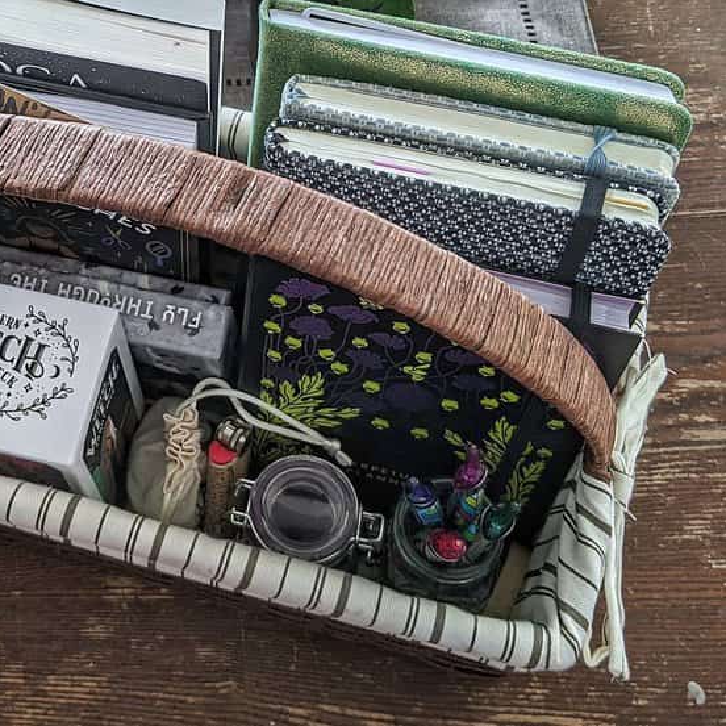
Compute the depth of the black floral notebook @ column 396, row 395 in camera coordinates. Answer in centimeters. roughly 56.0 cm
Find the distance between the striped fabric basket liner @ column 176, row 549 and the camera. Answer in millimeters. roughly 540 mm
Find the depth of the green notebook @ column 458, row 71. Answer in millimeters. roughly 550 mm
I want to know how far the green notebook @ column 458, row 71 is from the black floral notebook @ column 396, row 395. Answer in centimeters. roughly 11.8 cm
